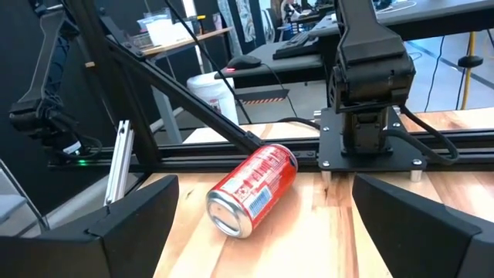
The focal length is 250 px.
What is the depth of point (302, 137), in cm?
46.3
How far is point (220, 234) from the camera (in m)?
0.296
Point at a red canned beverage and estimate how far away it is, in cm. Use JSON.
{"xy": [253, 189], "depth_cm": 26.3}
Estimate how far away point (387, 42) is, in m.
0.271
